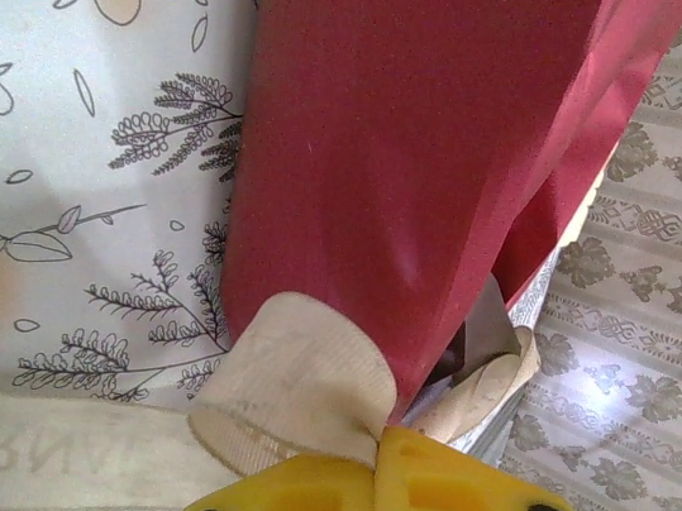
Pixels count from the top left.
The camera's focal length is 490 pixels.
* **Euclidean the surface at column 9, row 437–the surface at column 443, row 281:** 9.1 centimetres
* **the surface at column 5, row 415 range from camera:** 9.9 centimetres
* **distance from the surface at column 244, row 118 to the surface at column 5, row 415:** 8.1 centimetres
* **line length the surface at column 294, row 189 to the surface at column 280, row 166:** 0.6 centimetres
